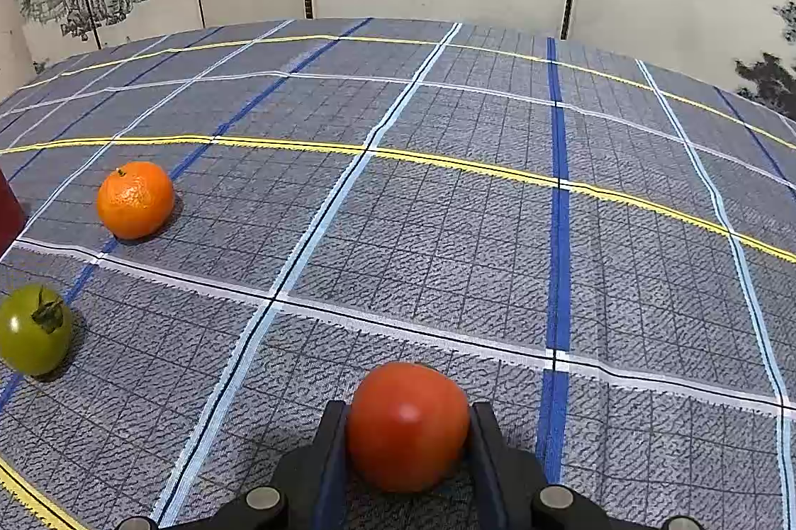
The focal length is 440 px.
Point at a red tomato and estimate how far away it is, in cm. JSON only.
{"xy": [409, 425], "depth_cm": 9.8}
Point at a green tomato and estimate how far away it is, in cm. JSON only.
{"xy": [32, 329], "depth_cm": 11.7}
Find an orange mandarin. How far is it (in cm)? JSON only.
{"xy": [136, 198], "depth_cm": 16.5}
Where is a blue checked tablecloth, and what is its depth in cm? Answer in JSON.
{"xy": [624, 264], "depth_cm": 17.2}
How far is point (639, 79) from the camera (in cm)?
33.7
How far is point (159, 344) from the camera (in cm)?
14.5
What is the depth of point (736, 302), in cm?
15.8
